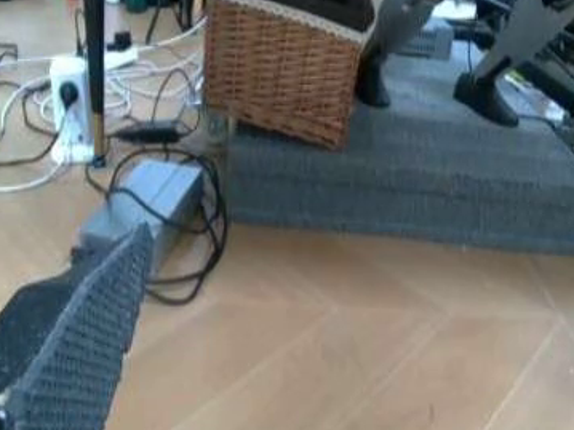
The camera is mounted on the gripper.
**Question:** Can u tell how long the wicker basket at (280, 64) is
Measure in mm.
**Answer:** 286 mm.

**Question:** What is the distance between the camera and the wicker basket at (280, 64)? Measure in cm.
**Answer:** About 98.6 cm from the camera.

